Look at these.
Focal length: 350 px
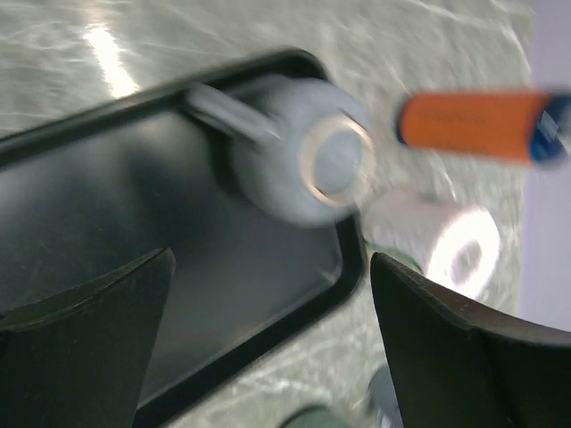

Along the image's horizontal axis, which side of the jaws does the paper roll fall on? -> right
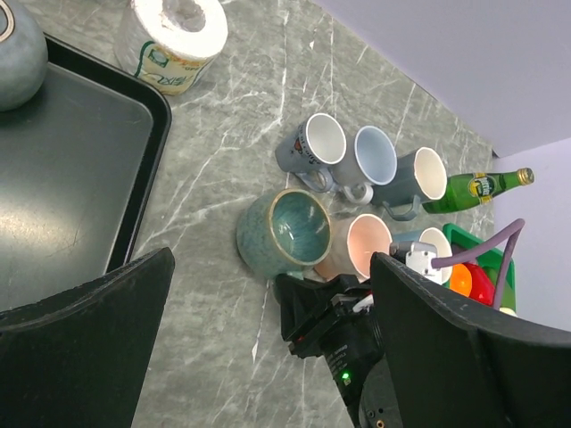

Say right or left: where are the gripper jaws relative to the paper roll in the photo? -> right
